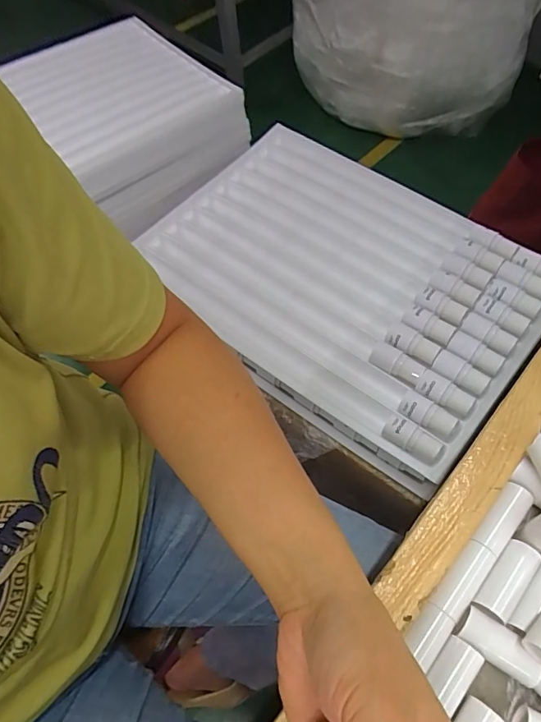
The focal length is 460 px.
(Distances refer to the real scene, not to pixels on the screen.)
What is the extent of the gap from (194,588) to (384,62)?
4.574ft

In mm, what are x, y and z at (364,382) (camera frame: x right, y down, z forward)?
(101, 26, 471)

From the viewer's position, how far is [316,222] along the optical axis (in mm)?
598

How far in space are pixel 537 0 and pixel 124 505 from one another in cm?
158.8

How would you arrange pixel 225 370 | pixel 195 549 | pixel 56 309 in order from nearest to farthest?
1. pixel 56 309
2. pixel 225 370
3. pixel 195 549

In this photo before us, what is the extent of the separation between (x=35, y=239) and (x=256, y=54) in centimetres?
165.2

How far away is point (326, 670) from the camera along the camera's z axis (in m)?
0.167

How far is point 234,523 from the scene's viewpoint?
0.253 meters

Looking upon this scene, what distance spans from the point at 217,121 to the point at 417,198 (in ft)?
1.270

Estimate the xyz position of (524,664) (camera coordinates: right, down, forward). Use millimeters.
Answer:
(137, 163, 213)

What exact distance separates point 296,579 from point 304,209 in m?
0.495

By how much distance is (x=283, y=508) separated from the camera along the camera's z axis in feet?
0.771

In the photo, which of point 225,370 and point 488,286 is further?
point 488,286

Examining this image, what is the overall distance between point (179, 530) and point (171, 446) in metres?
0.135

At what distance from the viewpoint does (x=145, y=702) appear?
1.192 feet

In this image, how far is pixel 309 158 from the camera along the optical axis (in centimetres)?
66.6

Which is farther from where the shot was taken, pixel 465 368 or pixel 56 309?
pixel 465 368

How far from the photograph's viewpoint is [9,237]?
0.219m

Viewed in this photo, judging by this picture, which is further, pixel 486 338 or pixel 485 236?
pixel 485 236

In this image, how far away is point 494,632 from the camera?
0.735ft

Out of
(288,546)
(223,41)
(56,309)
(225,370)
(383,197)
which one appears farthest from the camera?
(223,41)

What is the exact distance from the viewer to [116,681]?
0.367 m

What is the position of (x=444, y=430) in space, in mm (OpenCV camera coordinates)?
(171, 70, 424)
